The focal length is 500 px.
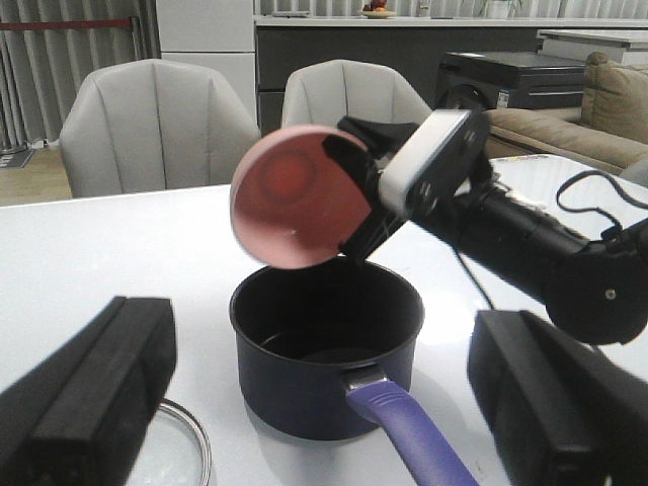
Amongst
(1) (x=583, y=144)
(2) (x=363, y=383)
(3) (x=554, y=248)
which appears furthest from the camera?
(1) (x=583, y=144)

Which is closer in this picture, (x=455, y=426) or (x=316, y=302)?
(x=455, y=426)

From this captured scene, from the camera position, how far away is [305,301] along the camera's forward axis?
52.0cm

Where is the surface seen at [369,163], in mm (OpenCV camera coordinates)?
(34, -44, 383)

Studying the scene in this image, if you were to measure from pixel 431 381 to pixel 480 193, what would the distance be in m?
0.217

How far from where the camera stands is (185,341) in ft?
1.703

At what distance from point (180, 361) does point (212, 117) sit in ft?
3.075

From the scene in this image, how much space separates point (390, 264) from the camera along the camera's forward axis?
2.235 ft

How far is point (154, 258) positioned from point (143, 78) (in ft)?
2.609

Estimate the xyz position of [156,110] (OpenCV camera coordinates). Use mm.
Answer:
(-445, -290, 1318)

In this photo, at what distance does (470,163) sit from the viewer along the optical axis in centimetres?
30.3

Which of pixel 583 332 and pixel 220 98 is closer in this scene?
pixel 583 332

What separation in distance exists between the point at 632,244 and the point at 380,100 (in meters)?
1.202

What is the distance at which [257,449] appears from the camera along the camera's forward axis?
0.401 m

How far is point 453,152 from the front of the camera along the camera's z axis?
28.6 centimetres

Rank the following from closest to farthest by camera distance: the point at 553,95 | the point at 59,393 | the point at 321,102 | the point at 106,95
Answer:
1. the point at 59,393
2. the point at 106,95
3. the point at 321,102
4. the point at 553,95

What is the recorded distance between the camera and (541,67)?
1976 millimetres

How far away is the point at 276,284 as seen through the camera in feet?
1.635

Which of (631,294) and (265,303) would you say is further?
(265,303)

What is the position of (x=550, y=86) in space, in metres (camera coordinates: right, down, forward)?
(0.901, -0.535, 2.002)

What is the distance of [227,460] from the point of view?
0.390 metres

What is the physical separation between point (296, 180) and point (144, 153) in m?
0.986

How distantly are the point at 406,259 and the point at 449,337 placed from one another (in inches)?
6.92
